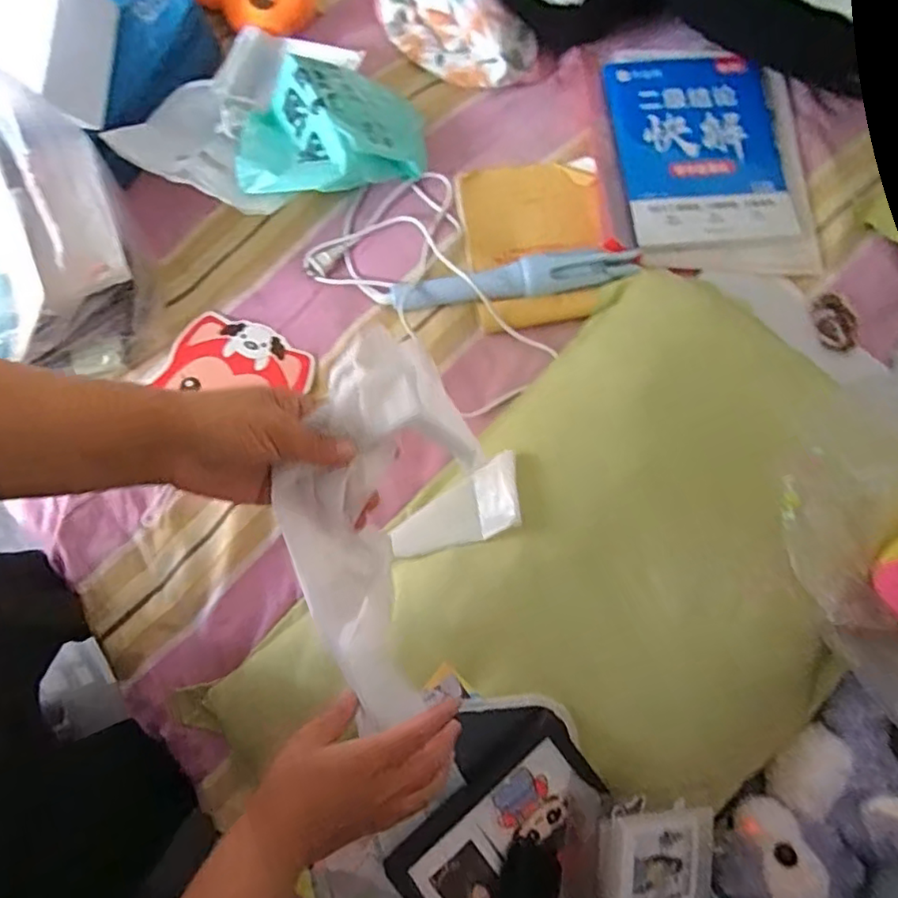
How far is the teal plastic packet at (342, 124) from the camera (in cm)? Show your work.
Opposite edges: (237, 134), (424, 134)
Real size ~ 21.4 cm
Apparent size = 424 - 237 = 187 px
Focal length ~ 600 px
Depth = focal length * real size / apparent size = 600 * 21.4 / 187 = 68.7 cm
